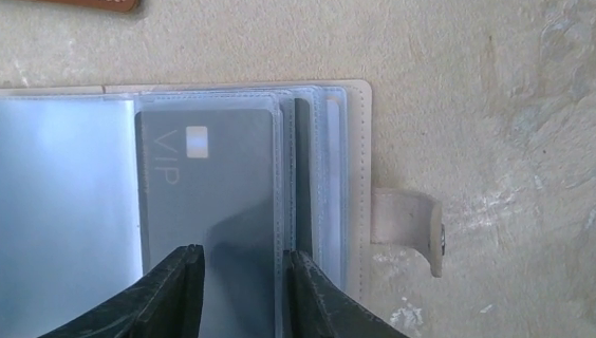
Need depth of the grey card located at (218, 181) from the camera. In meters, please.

0.156m

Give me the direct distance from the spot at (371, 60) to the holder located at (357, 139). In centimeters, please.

3.0cm

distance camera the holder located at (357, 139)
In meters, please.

0.174m

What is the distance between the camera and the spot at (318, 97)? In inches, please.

6.2in

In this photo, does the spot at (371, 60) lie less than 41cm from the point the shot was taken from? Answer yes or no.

yes

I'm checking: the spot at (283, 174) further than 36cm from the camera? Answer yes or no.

no

